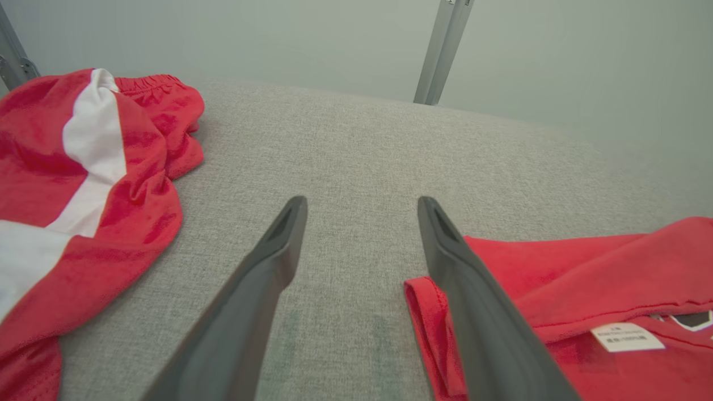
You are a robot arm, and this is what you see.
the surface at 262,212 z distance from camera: 19 centimetres
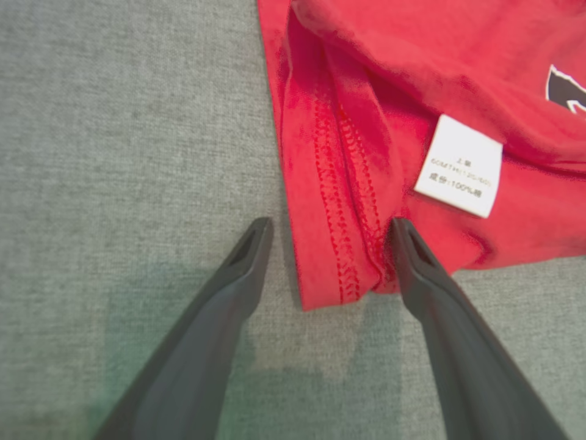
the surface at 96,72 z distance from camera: 9 centimetres
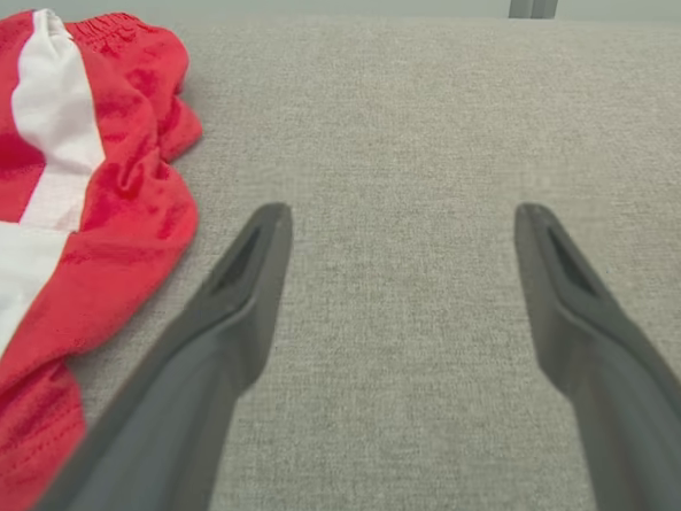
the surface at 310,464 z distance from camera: 18 centimetres
